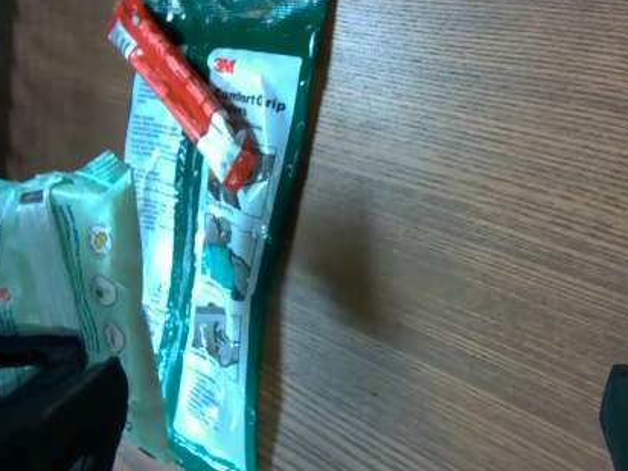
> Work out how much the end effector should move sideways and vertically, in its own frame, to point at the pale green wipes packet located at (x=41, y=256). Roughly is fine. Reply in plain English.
Move 12 centimeters left and 2 centimeters down.
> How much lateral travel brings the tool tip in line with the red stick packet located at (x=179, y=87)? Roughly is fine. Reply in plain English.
Estimate: 10 centimeters left.
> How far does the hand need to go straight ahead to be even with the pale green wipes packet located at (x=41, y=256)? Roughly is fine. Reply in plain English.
9 centimeters more.
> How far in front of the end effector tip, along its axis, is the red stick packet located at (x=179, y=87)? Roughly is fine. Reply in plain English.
It's 20 centimeters.
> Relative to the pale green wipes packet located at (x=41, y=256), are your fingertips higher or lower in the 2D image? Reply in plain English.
The fingertips are lower in the 2D image.
